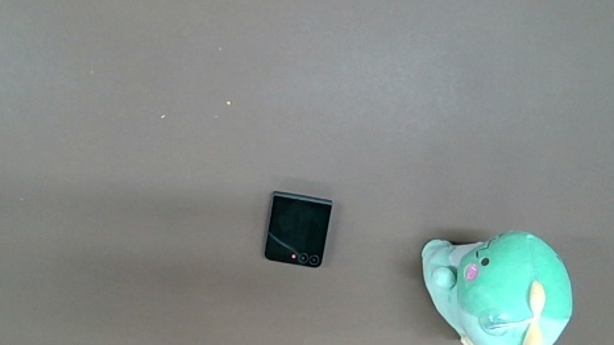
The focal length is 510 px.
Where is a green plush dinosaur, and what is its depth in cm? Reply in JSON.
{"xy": [502, 298], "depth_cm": 45.4}
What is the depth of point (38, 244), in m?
0.637
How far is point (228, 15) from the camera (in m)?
0.592
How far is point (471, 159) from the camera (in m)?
0.609
